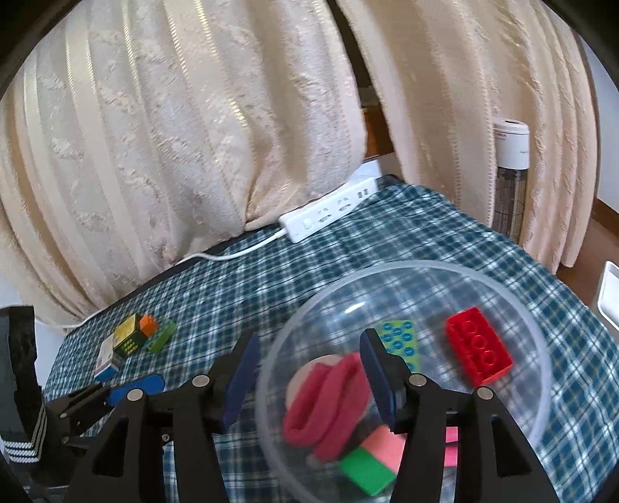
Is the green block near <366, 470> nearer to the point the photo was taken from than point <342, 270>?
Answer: Yes
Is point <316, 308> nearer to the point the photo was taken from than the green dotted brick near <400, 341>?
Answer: No
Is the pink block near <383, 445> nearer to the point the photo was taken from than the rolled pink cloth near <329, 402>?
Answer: Yes
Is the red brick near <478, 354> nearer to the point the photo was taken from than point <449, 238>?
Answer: Yes
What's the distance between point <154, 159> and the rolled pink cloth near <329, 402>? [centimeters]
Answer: About 48.3cm, straight-line.
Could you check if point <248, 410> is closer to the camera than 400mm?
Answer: Yes
